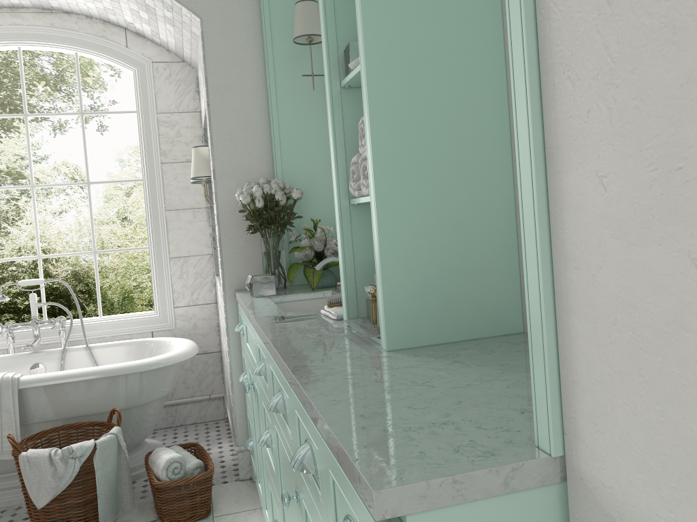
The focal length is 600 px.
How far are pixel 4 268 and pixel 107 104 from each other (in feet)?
9.51

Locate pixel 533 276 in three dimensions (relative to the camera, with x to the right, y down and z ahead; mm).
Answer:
(289, 63, 940)

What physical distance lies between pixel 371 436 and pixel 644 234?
1.95 ft

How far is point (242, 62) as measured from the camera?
3573mm

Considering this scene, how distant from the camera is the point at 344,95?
2.14m

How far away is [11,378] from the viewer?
11.1ft

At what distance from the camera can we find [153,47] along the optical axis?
459cm

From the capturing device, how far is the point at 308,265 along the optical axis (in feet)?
11.4

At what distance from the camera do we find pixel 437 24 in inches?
68.7

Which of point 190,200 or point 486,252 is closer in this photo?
point 486,252

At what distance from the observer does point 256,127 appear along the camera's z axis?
11.8ft

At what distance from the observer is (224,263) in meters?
3.56

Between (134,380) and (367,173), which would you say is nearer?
(367,173)

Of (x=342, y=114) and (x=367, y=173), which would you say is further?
(x=342, y=114)

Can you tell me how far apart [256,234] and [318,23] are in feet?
4.13

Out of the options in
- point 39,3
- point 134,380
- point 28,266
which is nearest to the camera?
point 134,380

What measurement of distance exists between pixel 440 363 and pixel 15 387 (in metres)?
2.82

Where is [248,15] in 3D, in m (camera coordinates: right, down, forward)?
(-0.60, -1.31, 3.58)

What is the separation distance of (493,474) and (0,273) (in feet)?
31.7

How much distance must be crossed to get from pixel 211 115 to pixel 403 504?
3005 mm

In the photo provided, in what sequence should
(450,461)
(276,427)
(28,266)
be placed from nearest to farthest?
1. (450,461)
2. (276,427)
3. (28,266)

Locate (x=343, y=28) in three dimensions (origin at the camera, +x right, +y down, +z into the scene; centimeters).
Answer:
(-2, -73, 214)

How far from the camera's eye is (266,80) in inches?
142
